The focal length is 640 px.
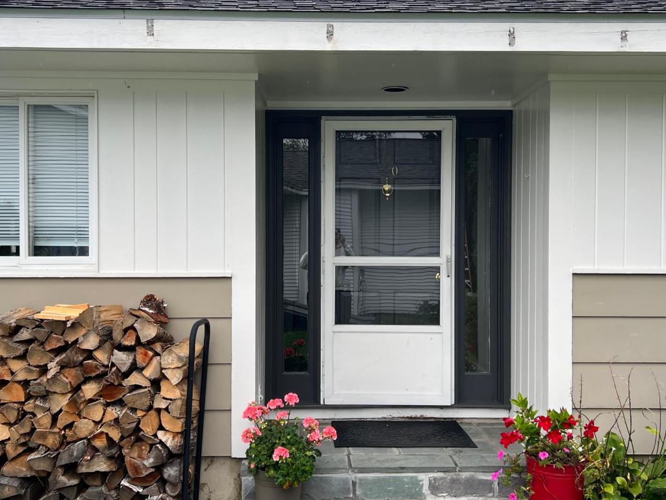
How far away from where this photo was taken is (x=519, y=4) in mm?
3249

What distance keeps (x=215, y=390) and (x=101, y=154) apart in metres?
1.40

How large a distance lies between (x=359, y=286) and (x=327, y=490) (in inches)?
54.9

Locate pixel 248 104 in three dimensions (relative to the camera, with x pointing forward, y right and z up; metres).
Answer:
(3.40, -0.45, 0.77)

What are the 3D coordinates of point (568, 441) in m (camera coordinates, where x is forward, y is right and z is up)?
(3.02, 1.11, -0.90)

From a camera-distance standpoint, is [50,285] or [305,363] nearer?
[50,285]

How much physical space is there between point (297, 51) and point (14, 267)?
1909 mm

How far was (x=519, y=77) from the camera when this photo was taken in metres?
3.50

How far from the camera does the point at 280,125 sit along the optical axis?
13.5 ft

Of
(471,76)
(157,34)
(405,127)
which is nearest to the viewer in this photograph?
(157,34)

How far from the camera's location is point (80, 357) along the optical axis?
304cm

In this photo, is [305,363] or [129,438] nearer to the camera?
[129,438]

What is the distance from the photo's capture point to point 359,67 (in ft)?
10.8

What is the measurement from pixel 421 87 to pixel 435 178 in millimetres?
682

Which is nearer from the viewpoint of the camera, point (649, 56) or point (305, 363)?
point (649, 56)

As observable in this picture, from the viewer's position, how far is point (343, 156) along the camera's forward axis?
4.18m

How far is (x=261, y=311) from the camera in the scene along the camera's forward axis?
3.80 meters

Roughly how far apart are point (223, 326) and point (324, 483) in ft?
3.17

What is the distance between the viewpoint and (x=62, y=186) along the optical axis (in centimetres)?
347

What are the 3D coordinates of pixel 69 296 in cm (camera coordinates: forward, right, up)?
(340, -140, -25)

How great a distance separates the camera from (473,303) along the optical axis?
4.18 m

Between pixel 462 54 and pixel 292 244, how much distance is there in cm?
170

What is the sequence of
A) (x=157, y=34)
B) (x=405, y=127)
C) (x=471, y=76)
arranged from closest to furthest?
1. (x=157, y=34)
2. (x=471, y=76)
3. (x=405, y=127)
